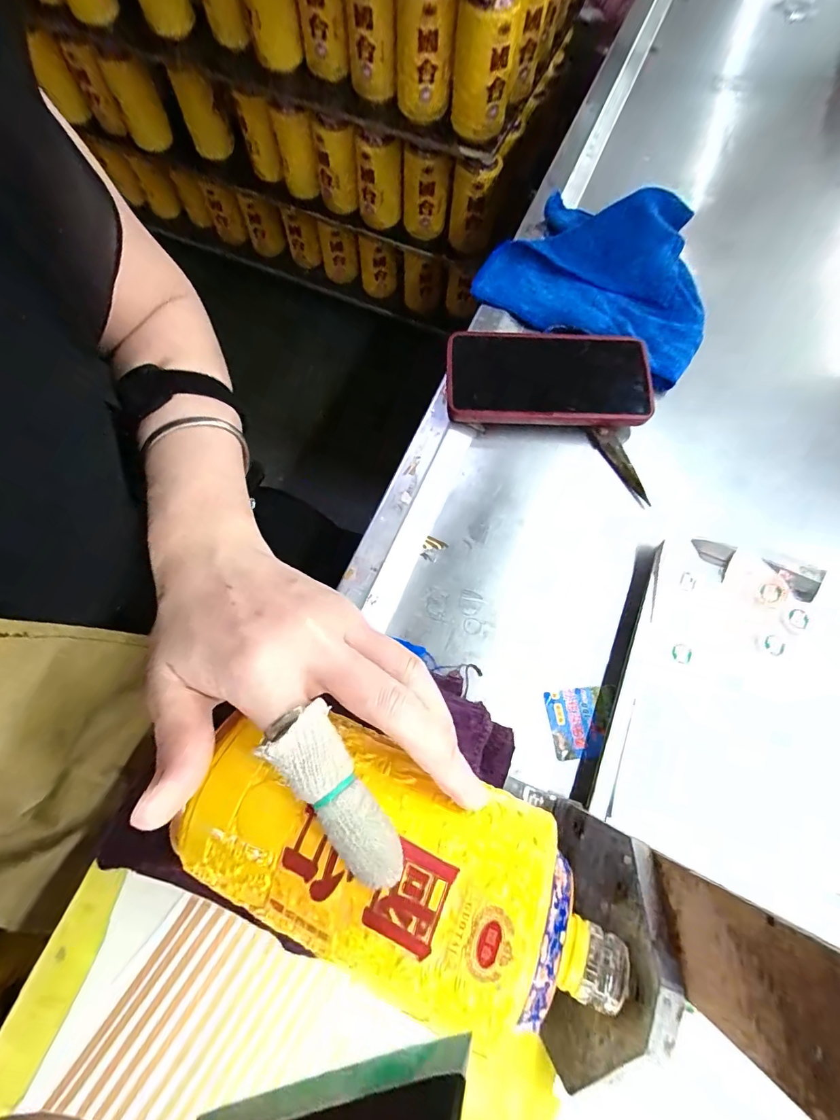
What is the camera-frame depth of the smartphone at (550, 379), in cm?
38.5
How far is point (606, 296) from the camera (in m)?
0.405
